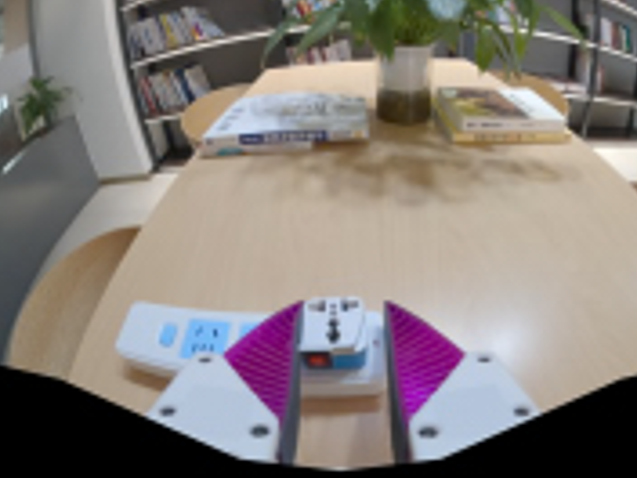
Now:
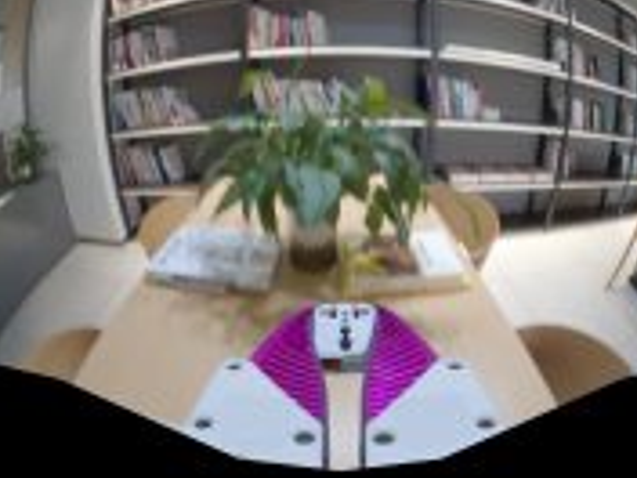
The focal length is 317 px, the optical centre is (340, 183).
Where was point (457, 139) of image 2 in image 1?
hidden
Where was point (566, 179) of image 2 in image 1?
[598, 93]
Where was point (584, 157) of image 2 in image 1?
[613, 76]
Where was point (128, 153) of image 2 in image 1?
[150, 81]
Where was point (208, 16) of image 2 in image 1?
out of view
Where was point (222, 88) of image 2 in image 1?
[248, 1]
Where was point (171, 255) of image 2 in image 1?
[234, 120]
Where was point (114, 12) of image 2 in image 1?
out of view
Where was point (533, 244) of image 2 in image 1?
hidden
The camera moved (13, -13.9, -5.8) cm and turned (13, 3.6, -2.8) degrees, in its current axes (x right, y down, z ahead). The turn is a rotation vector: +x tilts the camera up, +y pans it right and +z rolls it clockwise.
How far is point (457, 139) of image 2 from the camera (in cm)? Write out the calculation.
In image 1: hidden, so can't triangulate
Estimated depth ~ 215.2 cm
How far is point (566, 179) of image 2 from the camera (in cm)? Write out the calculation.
In image 1: (598, 93)
Lens distortion: too large to triangulate
Estimated depth ~ 205.1 cm
